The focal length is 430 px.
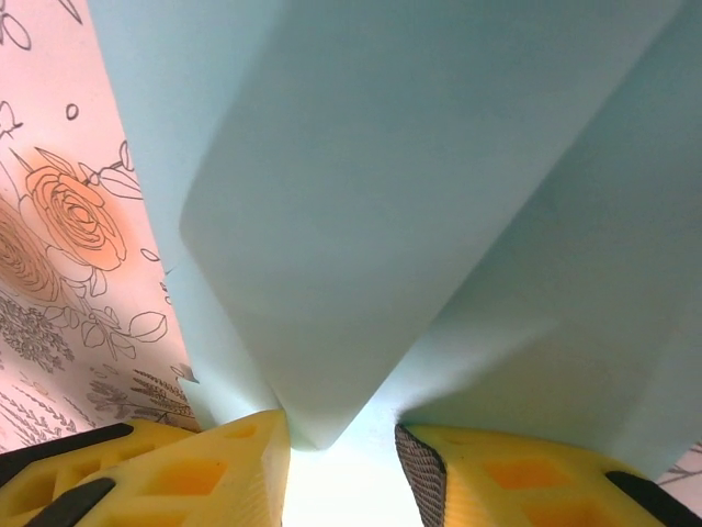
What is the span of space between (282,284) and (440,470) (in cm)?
4.2

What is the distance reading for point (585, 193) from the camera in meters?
0.049

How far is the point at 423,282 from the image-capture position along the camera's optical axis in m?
0.064

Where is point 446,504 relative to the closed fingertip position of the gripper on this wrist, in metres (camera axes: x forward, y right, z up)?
(-0.018, 0.015, -0.007)

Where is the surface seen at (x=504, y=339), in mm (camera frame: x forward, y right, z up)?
(65, 23, -12)

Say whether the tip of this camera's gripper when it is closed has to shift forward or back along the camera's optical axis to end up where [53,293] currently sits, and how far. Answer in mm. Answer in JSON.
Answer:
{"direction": "forward", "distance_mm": 27}

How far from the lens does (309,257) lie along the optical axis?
0.229 ft

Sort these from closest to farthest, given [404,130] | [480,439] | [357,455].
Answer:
[404,130] < [480,439] < [357,455]

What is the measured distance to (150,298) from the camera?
0.327 ft

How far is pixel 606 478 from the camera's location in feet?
0.201

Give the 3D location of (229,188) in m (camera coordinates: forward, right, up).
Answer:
(0.069, -0.020, 0.012)

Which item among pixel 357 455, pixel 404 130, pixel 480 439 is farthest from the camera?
pixel 357 455

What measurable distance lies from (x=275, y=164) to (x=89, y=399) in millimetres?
147

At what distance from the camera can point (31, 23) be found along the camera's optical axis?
67 millimetres

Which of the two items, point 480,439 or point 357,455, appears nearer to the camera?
point 480,439

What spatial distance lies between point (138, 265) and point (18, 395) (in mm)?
163

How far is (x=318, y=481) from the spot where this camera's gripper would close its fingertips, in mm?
34

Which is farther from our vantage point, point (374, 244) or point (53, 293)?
point (53, 293)

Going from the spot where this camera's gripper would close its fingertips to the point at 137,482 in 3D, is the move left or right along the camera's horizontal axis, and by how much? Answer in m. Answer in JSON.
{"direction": "left", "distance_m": 0.033}

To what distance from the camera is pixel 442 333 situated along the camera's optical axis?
69 mm

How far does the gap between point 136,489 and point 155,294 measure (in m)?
0.048

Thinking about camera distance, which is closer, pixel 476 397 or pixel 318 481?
pixel 476 397

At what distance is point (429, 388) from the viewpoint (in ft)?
0.255

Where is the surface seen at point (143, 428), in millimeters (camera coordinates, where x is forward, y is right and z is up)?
(128, -64, -50)

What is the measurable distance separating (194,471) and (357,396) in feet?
0.106

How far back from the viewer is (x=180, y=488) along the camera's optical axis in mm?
70

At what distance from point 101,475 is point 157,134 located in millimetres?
53
